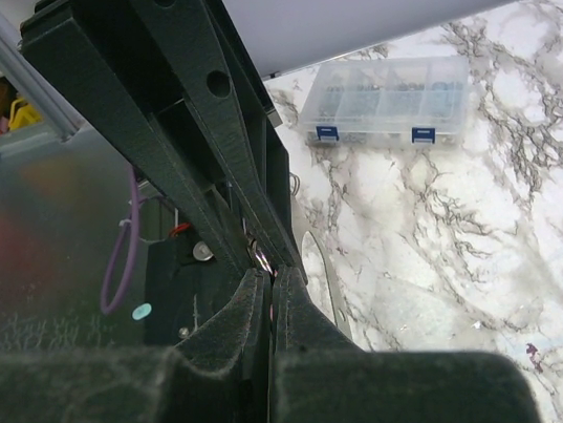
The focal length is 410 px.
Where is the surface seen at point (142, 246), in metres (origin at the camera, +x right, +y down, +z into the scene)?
(-0.180, 0.045, 0.535)

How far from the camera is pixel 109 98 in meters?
0.145

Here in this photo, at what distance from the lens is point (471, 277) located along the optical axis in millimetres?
392

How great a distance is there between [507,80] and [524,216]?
0.228 m

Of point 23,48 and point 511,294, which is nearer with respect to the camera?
point 23,48

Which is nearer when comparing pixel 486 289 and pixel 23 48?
pixel 23 48

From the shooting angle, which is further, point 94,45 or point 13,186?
point 13,186

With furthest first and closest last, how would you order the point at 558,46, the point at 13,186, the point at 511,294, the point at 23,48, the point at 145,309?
1. the point at 13,186
2. the point at 558,46
3. the point at 145,309
4. the point at 511,294
5. the point at 23,48

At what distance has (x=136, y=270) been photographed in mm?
512

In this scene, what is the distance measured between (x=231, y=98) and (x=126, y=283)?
1.347 ft

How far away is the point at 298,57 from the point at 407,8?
20.1 centimetres

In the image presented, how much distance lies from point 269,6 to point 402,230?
441 millimetres

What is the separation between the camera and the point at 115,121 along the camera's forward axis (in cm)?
14.8

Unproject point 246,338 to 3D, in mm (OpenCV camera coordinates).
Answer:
(-7, 26, 85)

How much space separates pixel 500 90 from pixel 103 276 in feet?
1.866

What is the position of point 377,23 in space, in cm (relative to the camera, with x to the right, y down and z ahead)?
(16.7, -32.5, 71.2)

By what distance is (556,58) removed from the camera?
1.789ft

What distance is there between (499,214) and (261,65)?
490 millimetres

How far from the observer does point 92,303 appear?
49.7 cm

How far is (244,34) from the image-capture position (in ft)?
2.280

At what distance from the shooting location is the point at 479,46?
602 millimetres

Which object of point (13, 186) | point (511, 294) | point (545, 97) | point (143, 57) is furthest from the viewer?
point (13, 186)

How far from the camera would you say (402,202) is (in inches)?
18.46
